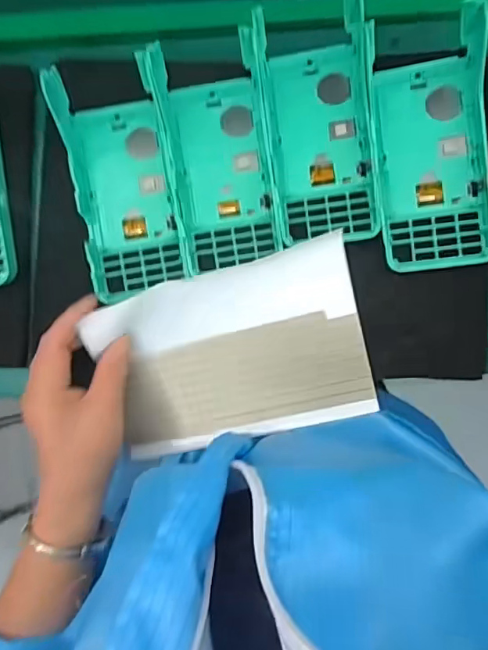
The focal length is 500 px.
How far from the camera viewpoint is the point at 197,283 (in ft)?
1.221

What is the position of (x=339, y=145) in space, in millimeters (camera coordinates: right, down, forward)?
(73, -137, 382)

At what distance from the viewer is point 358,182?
1.249 ft

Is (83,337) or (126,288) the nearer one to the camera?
(83,337)

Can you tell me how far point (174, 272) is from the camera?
15.55 inches

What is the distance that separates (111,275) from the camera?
1.294 feet

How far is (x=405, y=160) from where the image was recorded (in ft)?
1.217

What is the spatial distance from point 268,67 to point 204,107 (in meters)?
0.058

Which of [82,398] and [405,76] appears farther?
[405,76]

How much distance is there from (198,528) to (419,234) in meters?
0.266

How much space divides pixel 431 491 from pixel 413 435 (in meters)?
0.124

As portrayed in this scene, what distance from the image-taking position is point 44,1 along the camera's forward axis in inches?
16.15

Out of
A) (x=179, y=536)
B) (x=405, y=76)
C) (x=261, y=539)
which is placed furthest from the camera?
(x=405, y=76)

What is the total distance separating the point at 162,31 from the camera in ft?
1.446

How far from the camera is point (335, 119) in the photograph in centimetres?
38.5

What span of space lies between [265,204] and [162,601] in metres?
0.284

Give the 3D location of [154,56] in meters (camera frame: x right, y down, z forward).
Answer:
(-0.063, -0.189, 0.351)

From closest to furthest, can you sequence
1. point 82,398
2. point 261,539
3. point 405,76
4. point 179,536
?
point 261,539 → point 179,536 → point 82,398 → point 405,76

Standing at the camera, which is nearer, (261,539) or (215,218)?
(261,539)

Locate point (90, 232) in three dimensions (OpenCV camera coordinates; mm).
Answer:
(-120, -73, 392)

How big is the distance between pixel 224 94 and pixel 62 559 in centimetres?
36.8

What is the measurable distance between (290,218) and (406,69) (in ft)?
0.457

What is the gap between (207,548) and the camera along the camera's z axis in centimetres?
21.2
